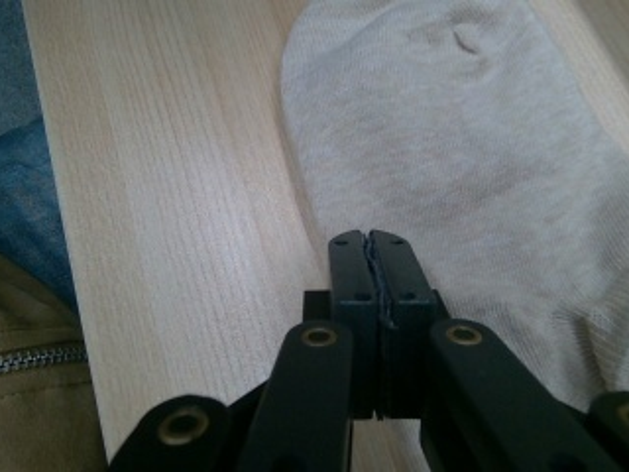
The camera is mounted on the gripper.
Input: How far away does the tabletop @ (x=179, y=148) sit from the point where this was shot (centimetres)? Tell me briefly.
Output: Roughly 13.1 cm from the viewpoint.
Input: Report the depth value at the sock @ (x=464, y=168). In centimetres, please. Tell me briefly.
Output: Roughly 11.7 cm.
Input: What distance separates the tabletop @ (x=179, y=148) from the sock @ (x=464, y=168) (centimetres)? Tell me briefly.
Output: approx 8.4 cm
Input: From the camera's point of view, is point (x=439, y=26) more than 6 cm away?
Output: yes
